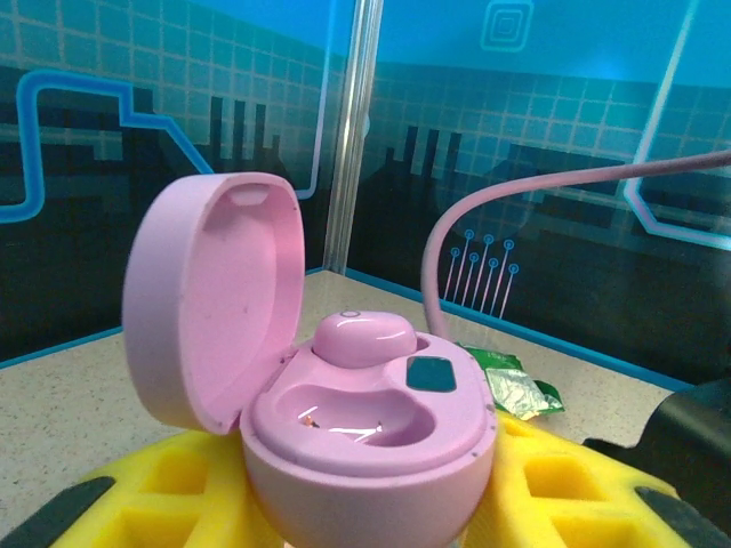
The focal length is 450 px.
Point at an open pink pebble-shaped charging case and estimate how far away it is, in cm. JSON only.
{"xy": [366, 458], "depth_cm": 5.4}
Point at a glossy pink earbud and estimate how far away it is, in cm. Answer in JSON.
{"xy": [363, 338], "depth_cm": 8.6}
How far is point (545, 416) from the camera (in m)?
0.514
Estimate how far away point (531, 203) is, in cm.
74.2
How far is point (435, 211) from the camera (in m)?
0.836
